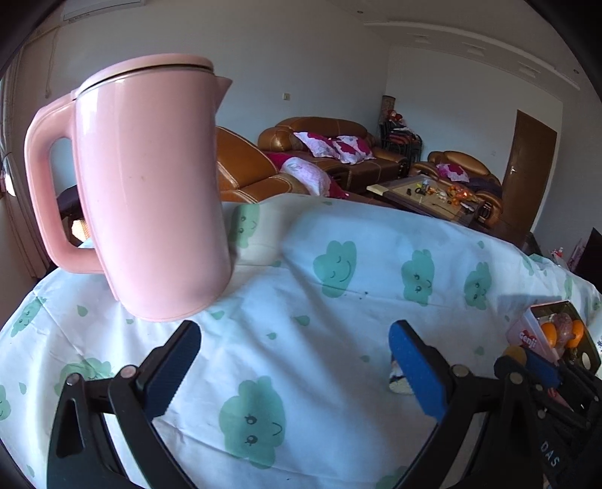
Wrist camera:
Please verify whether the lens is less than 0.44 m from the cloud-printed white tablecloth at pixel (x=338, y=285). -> Yes
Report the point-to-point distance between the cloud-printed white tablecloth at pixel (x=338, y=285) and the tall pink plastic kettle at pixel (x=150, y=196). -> About 0.196 m
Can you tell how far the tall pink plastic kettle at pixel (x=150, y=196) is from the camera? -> About 0.130 m
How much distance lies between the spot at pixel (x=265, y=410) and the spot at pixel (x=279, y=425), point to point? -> About 0.014 m
